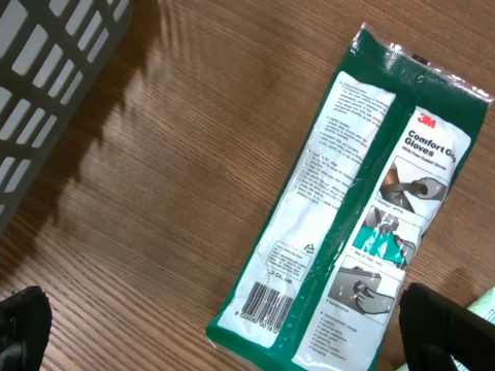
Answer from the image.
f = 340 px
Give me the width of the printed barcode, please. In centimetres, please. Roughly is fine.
4

